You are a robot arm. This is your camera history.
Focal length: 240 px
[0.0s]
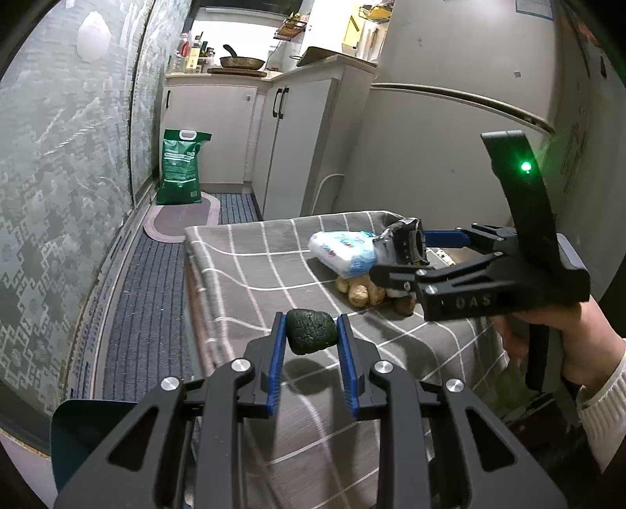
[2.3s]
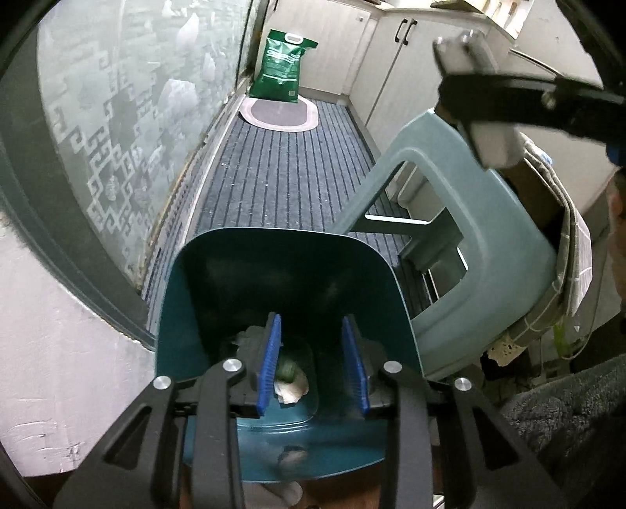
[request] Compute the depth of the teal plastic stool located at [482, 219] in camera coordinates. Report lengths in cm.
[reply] From the lens, the teal plastic stool located at [482, 219] is about 16.7 cm away.
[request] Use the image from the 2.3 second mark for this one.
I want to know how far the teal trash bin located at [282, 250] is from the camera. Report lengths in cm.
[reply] The distance between the camera and the teal trash bin located at [282, 250] comes out to 26.0 cm.
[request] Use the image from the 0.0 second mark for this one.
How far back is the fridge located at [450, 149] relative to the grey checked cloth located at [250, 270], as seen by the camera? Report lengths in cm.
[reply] The fridge located at [450, 149] sits deeper in the scene than the grey checked cloth located at [250, 270], by 7.7 cm.
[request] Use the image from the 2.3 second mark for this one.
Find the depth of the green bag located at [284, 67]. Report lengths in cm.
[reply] The green bag located at [284, 67] is at a depth of 94.8 cm.
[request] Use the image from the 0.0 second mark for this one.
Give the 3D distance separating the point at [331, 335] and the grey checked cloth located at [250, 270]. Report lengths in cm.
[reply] The straight-line distance between the point at [331, 335] and the grey checked cloth located at [250, 270] is 10.2 cm.
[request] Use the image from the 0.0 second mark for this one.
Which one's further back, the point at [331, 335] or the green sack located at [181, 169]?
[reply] Of the pair the point at [331, 335] and the green sack located at [181, 169], the one farther out is the green sack located at [181, 169].
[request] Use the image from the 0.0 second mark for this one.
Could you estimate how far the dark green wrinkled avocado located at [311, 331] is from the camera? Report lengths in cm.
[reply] The dark green wrinkled avocado located at [311, 331] has a depth from the camera of 11.5 cm.
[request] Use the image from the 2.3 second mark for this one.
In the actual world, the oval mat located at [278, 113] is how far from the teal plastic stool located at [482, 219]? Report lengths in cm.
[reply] Between the oval mat located at [278, 113] and the teal plastic stool located at [482, 219], the distance is 109.3 cm.
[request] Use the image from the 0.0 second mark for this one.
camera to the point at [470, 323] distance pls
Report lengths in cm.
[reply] From where the picture was taken, the point at [470, 323] is about 17.7 cm away.
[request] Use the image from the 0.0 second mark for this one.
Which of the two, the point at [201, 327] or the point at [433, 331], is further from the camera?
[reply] Comparing how far the point at [201, 327] and the point at [433, 331] are from the camera, the farther is the point at [433, 331].
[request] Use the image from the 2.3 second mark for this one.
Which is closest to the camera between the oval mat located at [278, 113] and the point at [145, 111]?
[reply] Between the oval mat located at [278, 113] and the point at [145, 111], the one closer to the camera is the point at [145, 111].
